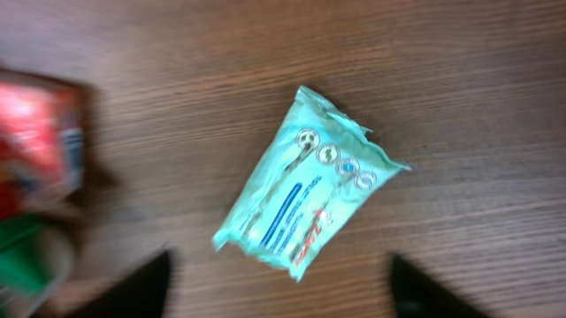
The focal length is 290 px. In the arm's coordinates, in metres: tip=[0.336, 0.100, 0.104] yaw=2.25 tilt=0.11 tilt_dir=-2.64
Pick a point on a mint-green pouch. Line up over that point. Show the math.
Mint-green pouch: at (321, 170)
Going straight down, the gripper lands at: (278, 174)
Gap right in the picture ~ 0.026 m
Gap up in the picture ~ 0.003 m
Picture right, in the arm's axes = (cos(yaw), sin(yaw)) = (cos(2.25), sin(2.25)) = (-0.628, 0.778)
Picture up, in the arm's axes = (-sin(yaw), cos(yaw)) = (-0.778, -0.628)
Move = gap right * picture right + gap up * picture up = 0.026 * (-0.628, 0.778) + 0.003 * (-0.778, -0.628) = (-0.019, 0.018) m
New position = tip + move = (0.336, 0.100) + (-0.019, 0.018) = (0.317, 0.118) m
Distance to move = sqrt((-0.019)**2 + 0.018**2) = 0.026 m
Lined up to begin with (within 0.02 m)? 0.026 >= 0.02, so no
